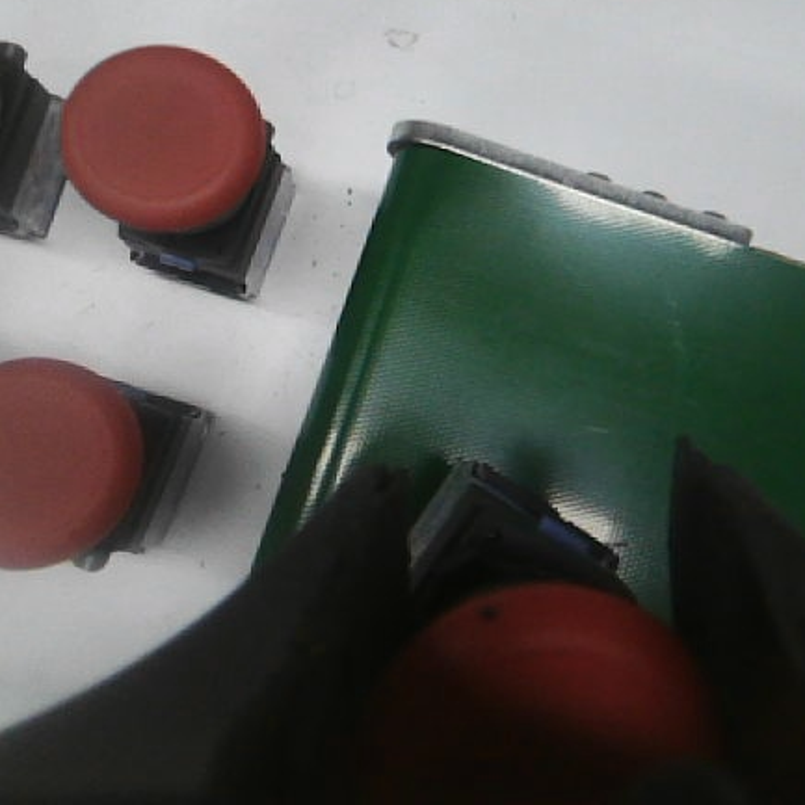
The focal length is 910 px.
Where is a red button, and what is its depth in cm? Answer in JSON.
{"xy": [164, 127], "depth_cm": 18.3}
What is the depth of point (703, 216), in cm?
20.1
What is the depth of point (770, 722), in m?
0.08
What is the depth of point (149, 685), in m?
0.07
